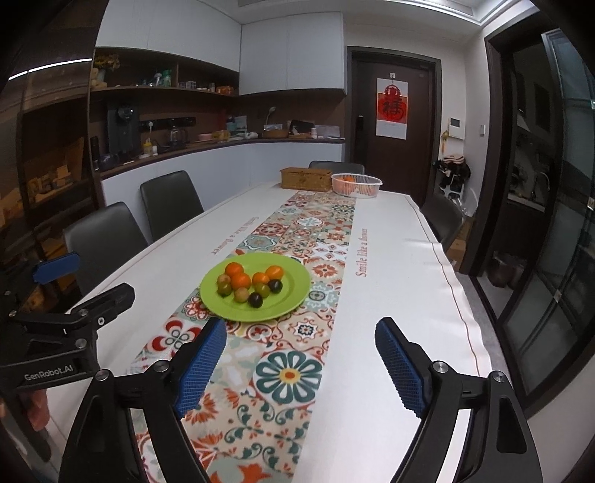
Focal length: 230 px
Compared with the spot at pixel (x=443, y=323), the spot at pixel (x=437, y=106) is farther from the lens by 50 inches.
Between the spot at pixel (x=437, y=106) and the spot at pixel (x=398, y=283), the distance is 88 inches.
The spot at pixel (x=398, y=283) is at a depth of 19 inches.
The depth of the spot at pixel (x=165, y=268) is 20 inches.
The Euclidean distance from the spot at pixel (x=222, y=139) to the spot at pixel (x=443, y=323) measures 91 inches.
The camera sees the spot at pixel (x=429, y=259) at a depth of 22 inches.
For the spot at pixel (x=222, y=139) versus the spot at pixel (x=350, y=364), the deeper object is the spot at pixel (x=222, y=139).
